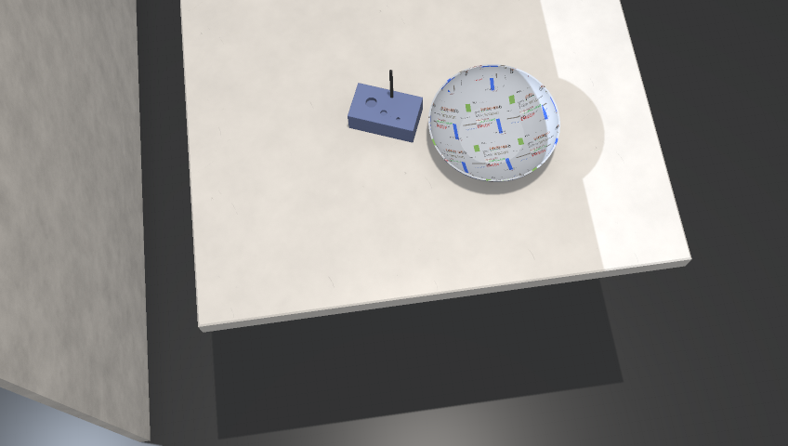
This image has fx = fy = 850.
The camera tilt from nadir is 21°.
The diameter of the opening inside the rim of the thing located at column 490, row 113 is 0.154 metres.
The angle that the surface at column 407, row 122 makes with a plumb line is 90°.
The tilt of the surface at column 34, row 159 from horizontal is 90°.
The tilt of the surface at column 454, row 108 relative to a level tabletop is 36°.
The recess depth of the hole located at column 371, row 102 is 0.007 metres.
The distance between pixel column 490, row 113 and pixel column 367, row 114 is 0.155 metres.
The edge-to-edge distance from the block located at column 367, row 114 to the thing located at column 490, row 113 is 0.016 metres.
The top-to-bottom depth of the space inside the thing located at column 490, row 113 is 0.036 metres.
